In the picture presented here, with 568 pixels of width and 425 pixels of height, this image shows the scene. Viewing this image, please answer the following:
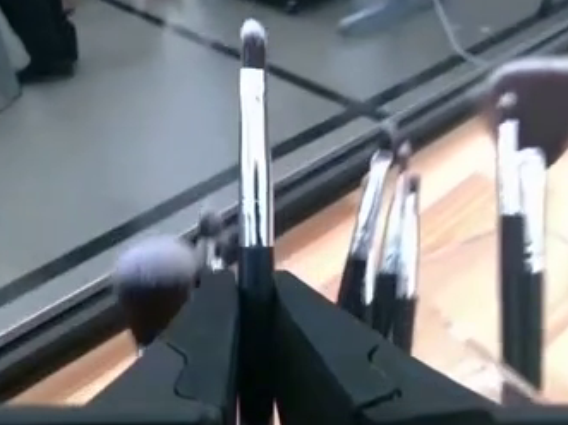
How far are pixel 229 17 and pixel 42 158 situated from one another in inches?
54.81

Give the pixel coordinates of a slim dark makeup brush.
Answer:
(251, 148)

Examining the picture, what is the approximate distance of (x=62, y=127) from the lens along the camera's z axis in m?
2.046

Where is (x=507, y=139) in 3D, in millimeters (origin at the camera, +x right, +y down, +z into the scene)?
(71, -24, 190)

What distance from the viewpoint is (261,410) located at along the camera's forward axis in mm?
93

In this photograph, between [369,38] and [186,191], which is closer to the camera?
[186,191]

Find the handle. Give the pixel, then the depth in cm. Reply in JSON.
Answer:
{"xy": [251, 276], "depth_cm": 9.8}

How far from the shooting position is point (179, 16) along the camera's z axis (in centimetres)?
291.6

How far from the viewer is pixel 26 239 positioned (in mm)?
1551

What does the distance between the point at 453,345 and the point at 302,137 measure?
170.7 cm

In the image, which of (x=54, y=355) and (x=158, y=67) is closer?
(x=54, y=355)

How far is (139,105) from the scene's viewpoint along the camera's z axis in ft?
7.077

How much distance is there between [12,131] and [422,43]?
1.746 meters

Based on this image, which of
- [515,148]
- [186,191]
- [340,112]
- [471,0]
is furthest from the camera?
[471,0]

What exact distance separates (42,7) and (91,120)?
0.641 meters

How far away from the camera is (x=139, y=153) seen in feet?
6.192

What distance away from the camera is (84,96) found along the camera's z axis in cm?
223.2

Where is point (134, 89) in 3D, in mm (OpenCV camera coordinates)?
(-629, -516, 2268)

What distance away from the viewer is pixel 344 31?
8.574 feet
